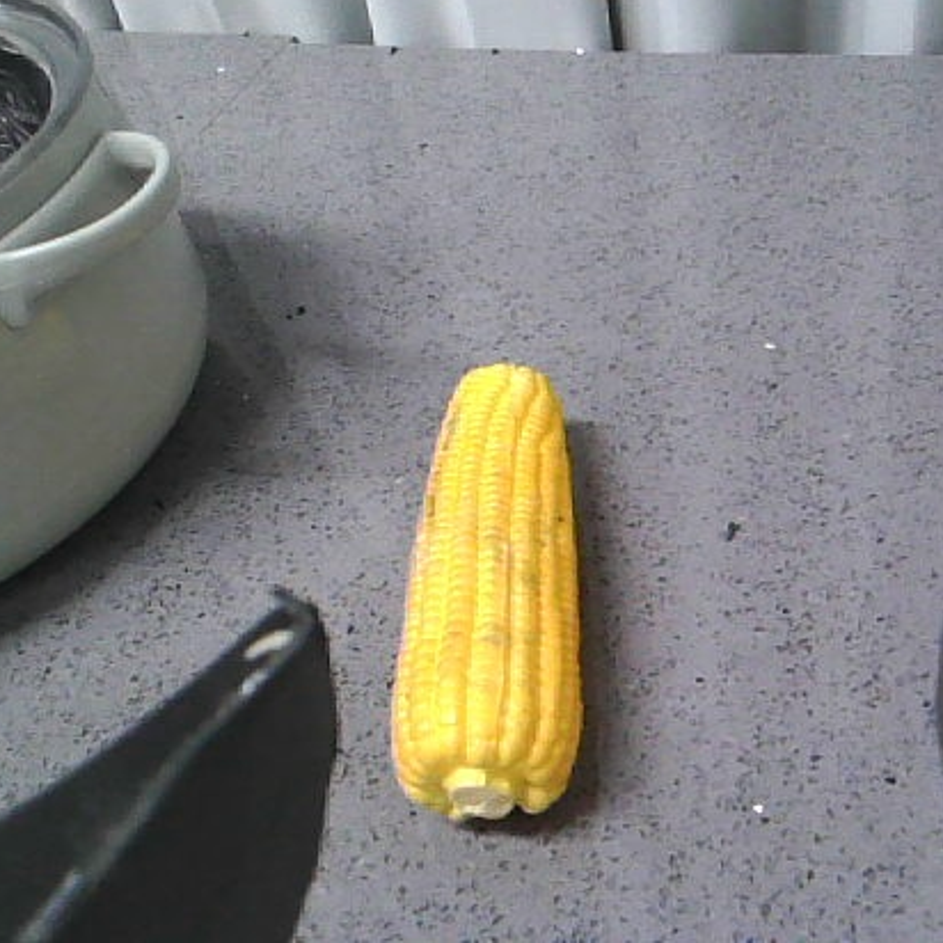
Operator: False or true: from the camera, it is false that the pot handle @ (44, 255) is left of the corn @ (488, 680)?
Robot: false
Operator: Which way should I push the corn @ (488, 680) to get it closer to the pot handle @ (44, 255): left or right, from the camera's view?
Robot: left
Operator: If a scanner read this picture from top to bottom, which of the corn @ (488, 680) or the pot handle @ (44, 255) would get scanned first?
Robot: the pot handle
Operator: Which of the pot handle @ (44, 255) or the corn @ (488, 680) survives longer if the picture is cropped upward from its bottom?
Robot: the pot handle
